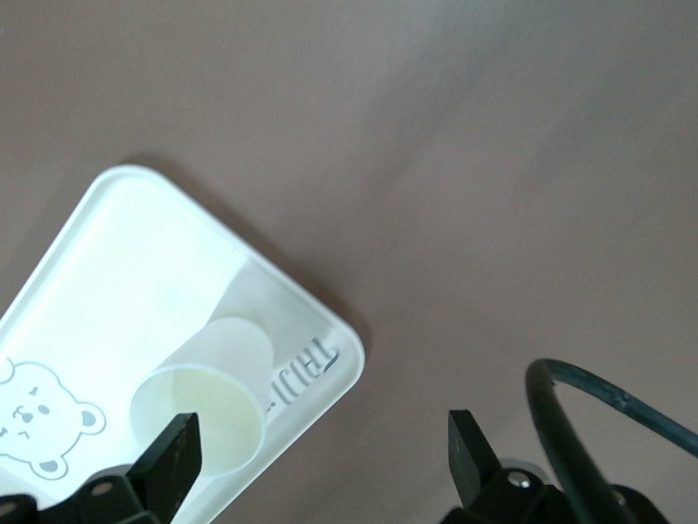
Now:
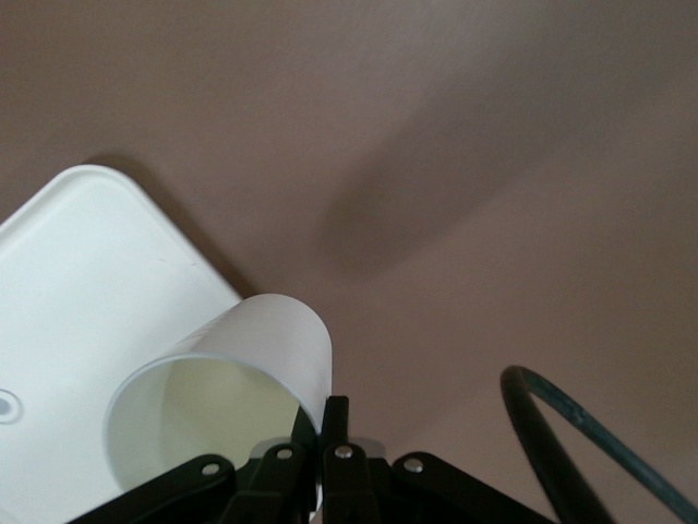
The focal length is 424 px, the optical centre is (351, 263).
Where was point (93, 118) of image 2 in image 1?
[115, 122]
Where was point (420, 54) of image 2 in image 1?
out of view
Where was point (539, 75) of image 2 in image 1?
out of view
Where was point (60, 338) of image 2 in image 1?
[125, 345]
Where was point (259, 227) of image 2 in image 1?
[291, 200]
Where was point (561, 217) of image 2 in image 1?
[614, 125]
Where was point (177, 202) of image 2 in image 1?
[207, 190]
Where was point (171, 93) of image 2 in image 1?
[182, 80]
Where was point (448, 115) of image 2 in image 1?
[466, 38]
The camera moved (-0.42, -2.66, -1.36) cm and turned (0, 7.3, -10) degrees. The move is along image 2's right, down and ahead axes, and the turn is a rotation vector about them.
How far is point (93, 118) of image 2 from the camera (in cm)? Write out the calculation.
Match in image 1: (115, 122)
Lens distortion: small
Corrected for the turn = (115, 122) rotated by (0, -7.3, 10) degrees = (70, 64)
Disparity in y = 64 - 118 = -54 px
Pixels from centre = 64 - 263 = -199 px
Depth = (focal length * move down - pixels from centre * move ahead) / disparity = (424 * (-2.66) - (-199) * (-1.36)) / (-54) = (-1127.84 - 270.64) / (-54) = -1398.48 / (-54) = 25.9 cm
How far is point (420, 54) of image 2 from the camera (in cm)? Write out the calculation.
Match in image 1: out of view, so can't triangulate
Estimated depth ≈ 25.5 cm
